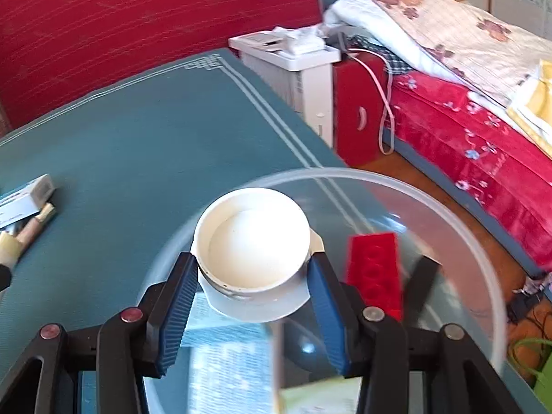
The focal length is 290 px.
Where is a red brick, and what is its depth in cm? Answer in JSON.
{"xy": [375, 268], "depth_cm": 15.4}
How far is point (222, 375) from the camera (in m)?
0.13
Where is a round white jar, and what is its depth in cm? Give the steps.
Pixel: (252, 241)
Opposite edges: (237, 320), (271, 189)
Size in the image = √((271 − 237)² + (320 − 189)²) = 135 px
Physical size ≈ 6.1 cm
Depth = focal length × physical size ÷ size in the image = 290 × 6.1 ÷ 135 = 13.1 cm
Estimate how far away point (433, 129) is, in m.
1.03
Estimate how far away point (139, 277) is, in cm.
21.1
